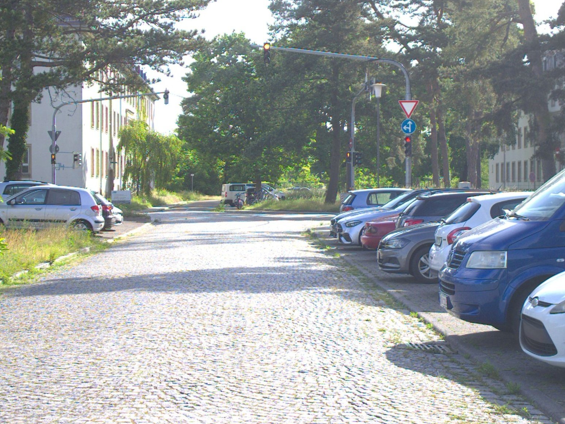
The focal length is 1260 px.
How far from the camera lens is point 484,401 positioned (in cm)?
962

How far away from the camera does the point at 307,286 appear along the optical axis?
19.3m

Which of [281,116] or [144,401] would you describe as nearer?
[144,401]

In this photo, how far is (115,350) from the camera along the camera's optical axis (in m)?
11.5

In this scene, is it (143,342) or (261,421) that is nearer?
(261,421)

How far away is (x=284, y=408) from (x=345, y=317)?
5.97 metres

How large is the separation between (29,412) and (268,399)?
5.76ft

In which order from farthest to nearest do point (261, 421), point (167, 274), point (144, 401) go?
1. point (167, 274)
2. point (144, 401)
3. point (261, 421)

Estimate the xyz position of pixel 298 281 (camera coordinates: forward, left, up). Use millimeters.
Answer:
(19988, -249, -1098)

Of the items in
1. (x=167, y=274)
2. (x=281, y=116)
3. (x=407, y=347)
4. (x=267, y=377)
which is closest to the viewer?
(x=267, y=377)

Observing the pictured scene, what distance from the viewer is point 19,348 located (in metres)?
11.9

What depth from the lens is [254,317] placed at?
14.5 m

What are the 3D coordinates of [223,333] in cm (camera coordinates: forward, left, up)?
(1301, 61, -125)

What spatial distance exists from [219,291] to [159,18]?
39.0 meters

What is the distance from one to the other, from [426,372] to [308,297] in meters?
6.35

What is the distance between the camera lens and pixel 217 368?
10581mm

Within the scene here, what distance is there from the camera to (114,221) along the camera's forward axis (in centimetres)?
3782

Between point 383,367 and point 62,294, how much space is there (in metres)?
7.61

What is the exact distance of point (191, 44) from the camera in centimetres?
5487

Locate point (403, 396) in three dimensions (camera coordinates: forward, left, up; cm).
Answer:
(952, -91, -138)

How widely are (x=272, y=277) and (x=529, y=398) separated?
1108 cm

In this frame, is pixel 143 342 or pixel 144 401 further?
pixel 143 342

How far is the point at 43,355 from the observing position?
1132cm
